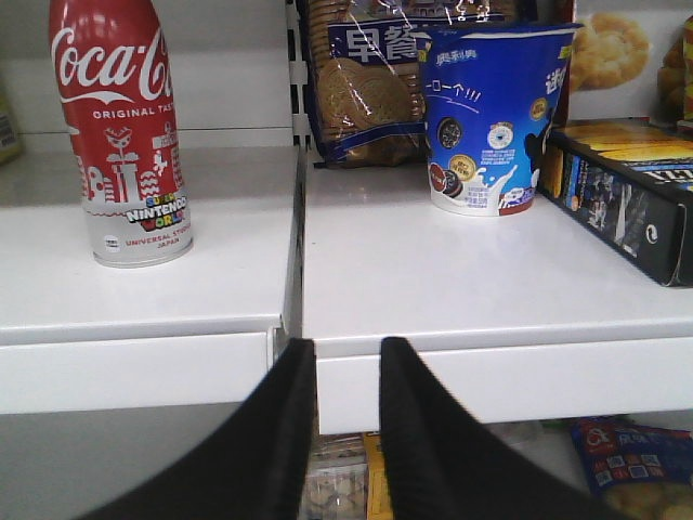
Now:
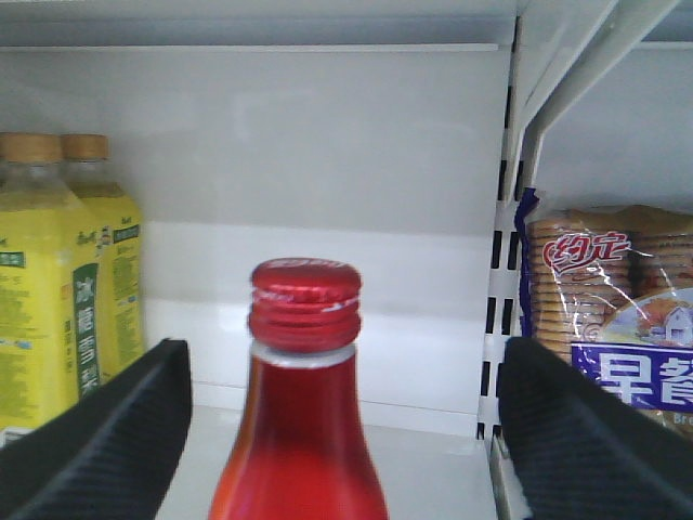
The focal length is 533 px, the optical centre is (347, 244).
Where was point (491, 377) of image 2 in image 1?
[299, 98]
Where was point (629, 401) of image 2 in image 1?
[366, 60]
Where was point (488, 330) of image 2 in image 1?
[292, 58]
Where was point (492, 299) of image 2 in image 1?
[290, 31]
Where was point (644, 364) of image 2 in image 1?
[375, 34]
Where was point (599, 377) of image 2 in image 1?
[347, 47]
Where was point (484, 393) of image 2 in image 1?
[295, 111]
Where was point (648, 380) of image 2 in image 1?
[377, 45]
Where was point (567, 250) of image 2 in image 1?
out of view
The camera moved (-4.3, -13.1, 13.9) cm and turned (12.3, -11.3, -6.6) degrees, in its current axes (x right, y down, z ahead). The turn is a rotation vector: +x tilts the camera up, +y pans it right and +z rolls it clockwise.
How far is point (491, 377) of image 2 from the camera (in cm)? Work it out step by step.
Match in image 1: (299, 98)
Lens distortion: small
Without the rotation = (299, 98) rotated by (-12.3, 11.3, 6.6) degrees = (415, 217)
Parallax in y = 217 - 377 = -160 px
Pixels from centre = 217 - 244 = -27 px
Depth = (focal length * move down - pixels from centre * move ahead) / parallax = (533 * (-13.1) - (-27) * 13.9) / (-160) = (-6982.3 - (-375.3)) / (-160) = -6607 / (-160) = 41.3 cm
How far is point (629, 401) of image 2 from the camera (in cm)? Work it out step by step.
Match in image 1: (366, 60)
Lens distortion: small
Without the rotation = (366, 60) rotated by (-12.3, 11.3, 6.6) degrees = (484, 187)
Parallax in y = 187 - 401 = -214 px
Pixels from centre = 187 - 244 = -57 px
Depth = (focal length * move down - pixels from centre * move ahead) / parallax = (533 * (-13.1) - (-57) * 13.9) / (-214) = (-6982.3 - (-792.3)) / (-214) = -6190 / (-214) = 28.9 cm
